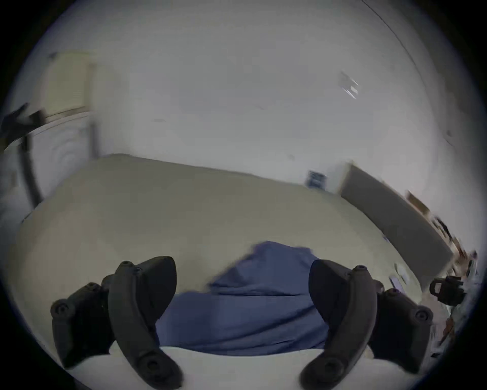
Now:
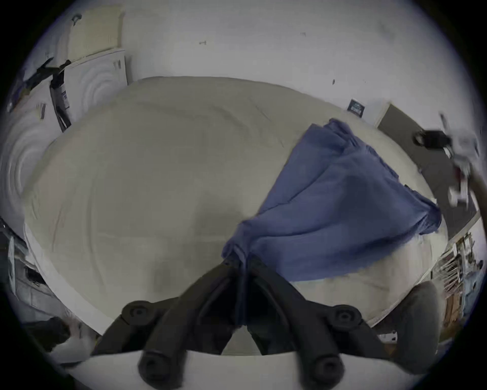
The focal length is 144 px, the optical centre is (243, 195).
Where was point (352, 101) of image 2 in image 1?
[312, 173]
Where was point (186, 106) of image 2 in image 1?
[123, 248]
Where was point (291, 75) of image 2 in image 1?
[248, 159]
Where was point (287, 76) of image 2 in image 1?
[244, 161]
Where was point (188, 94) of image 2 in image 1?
[129, 218]
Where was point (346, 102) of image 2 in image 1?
[306, 178]
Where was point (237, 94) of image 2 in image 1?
[176, 219]
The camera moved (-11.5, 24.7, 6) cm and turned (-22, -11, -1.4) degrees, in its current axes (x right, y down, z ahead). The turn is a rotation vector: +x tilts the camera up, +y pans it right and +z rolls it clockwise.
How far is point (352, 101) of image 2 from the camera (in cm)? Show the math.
Same point in image 1: (312, 173)
Lens distortion: too large to triangulate
Depth by eye ≈ 79.7 cm
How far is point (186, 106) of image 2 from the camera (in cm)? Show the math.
Same point in image 1: (123, 248)
Lens distortion: too large to triangulate
Depth by eye ≈ 31.5 cm
